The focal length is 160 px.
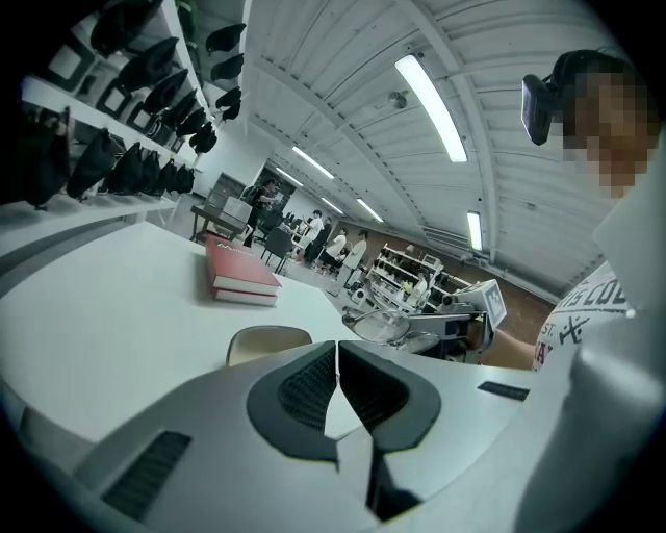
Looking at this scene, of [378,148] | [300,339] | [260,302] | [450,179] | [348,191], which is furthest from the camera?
[348,191]

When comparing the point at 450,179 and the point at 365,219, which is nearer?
the point at 450,179

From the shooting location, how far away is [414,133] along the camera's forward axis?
1.623 metres

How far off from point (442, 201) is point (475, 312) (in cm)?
343.4

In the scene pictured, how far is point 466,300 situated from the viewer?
0.208 meters

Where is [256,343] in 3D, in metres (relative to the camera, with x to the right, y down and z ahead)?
(-0.124, 0.126, 0.222)

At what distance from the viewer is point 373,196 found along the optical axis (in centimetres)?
421.9

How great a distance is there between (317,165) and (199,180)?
333.4 centimetres

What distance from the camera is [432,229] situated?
3.604 m

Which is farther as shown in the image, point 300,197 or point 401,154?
point 300,197

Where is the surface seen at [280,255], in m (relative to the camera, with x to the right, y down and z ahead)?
(-0.803, -0.143, 2.299)

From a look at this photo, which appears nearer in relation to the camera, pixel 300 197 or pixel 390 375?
pixel 390 375

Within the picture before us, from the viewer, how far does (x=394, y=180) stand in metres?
2.900

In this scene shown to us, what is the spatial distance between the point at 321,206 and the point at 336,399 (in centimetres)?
492.5

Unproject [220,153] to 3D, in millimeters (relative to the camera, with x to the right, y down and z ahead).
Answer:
(-3138, -3090, 3232)

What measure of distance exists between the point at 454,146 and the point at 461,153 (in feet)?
0.369

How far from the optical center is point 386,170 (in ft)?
8.916

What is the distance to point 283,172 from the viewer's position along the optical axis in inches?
172.71

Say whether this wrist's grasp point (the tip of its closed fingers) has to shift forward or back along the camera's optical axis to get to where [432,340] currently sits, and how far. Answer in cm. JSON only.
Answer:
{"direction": "forward", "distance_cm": 5.5}

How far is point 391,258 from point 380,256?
35.1cm

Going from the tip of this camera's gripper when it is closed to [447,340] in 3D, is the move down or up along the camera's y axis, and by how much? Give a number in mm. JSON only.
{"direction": "down", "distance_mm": 47}

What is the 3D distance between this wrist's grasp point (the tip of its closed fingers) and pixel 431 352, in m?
0.153

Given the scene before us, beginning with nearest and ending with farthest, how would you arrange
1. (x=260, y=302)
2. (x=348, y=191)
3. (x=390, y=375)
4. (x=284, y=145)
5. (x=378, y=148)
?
(x=390, y=375), (x=260, y=302), (x=378, y=148), (x=284, y=145), (x=348, y=191)

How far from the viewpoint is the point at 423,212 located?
351.4cm

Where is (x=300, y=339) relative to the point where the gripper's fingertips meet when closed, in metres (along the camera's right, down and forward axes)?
(-0.073, 0.094, 0.178)

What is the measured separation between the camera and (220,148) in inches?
124.66

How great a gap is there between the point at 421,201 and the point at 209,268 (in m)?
3.892
